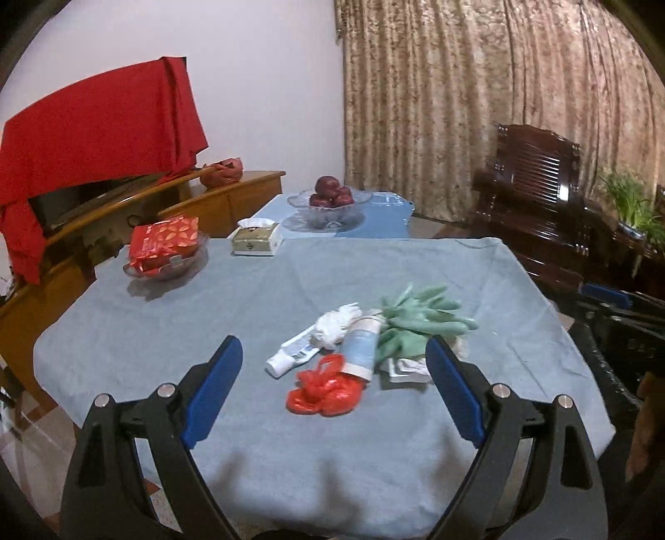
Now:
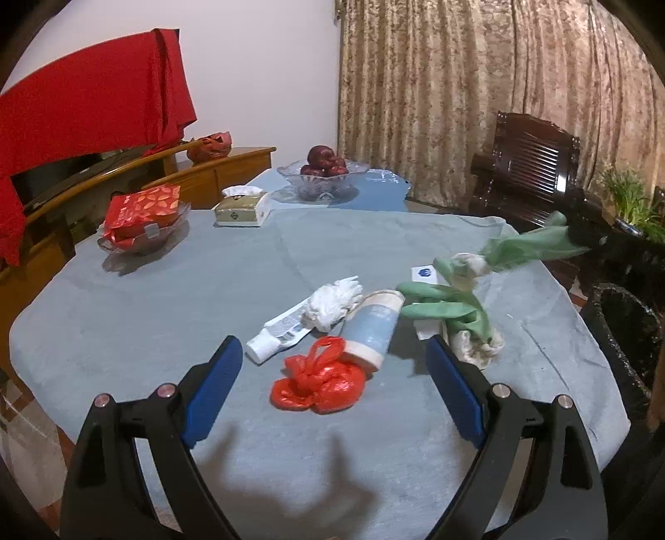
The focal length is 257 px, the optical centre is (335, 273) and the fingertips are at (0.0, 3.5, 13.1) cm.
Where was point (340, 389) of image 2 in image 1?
[341, 397]
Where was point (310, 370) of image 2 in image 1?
[317, 382]
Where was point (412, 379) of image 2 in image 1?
[400, 390]
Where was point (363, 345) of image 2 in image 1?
[358, 361]
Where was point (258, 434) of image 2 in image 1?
[276, 434]
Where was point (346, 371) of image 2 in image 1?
[346, 383]
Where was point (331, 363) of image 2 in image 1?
[334, 376]
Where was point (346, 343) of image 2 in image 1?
[344, 359]
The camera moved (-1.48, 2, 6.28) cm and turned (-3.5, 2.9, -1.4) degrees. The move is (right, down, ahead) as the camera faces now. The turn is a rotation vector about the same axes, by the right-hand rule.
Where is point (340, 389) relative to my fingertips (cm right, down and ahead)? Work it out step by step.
In image 1: (341, 397)
Lens distortion: too large to triangulate
Depth ≈ 21.2 cm
Right of the camera ≈ 0.5 cm
Down from the camera ≈ 10.4 cm
Offset = (right, down, depth) - fingertips = (0.5, 10.4, 21.2) - (0.0, 3.5, 13.1) = (0.5, 6.9, 8.1) cm
Between the fingers? no
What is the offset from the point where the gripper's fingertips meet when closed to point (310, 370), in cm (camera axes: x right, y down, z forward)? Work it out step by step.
In image 1: (317, 382)
Lens distortion: small
Without the rotation = (317, 382) rotated by (3.5, -2.9, 1.4) degrees = (302, 364)
Shift in x = 302 - 310 = -8 px, too small to triangulate
Depth ≈ 22.1 cm
Right of the camera ≈ -2.3 cm
Down from the camera ≈ 8.9 cm
Offset = (right, down, depth) - fingertips = (-2.3, 8.9, 22.1) - (0.0, 3.5, 13.1) = (-2.3, 5.4, 9.0) cm
Between the fingers? no
